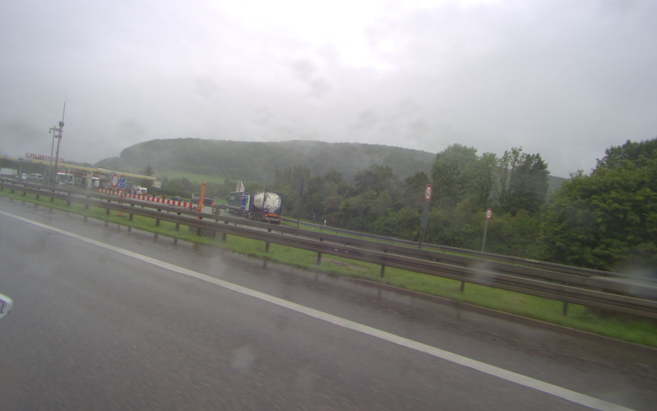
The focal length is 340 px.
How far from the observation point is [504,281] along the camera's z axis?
284 inches

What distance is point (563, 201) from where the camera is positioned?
2233cm

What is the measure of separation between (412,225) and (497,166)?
25216 millimetres

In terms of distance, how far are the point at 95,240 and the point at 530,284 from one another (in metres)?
10.6

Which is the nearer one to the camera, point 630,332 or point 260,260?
point 630,332

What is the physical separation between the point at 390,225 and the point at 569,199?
50.2 meters

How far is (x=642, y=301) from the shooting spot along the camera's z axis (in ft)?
19.9

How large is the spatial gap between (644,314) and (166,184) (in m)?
16.4

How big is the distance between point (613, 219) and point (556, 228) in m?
2.85

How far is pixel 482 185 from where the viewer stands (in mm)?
78387

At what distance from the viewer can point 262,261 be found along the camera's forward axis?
9851mm

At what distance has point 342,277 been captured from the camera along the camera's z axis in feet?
28.1

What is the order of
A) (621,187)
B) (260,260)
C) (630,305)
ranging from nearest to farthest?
(630,305) < (260,260) < (621,187)

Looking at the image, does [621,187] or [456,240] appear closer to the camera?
[621,187]

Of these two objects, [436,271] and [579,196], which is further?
[579,196]

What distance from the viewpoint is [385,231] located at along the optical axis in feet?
237

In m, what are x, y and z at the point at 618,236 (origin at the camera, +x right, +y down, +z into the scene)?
(16.80, 1.22, 19.69)

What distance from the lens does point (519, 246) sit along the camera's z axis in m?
50.3

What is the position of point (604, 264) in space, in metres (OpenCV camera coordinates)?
(15.58, 2.71, 19.17)

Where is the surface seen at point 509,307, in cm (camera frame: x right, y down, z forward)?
(367, 182, 690)

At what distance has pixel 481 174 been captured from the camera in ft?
250

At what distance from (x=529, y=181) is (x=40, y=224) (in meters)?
77.9

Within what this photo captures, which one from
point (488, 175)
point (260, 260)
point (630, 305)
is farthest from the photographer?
point (488, 175)
